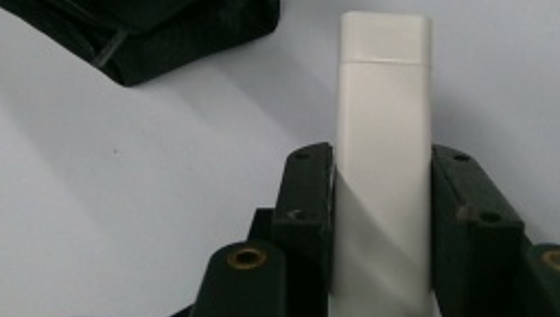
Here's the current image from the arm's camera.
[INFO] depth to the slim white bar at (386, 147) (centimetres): 9
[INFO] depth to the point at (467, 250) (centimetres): 7
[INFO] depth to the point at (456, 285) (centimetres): 7
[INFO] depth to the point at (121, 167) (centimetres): 15
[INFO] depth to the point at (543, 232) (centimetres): 13
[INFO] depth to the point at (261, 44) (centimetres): 15
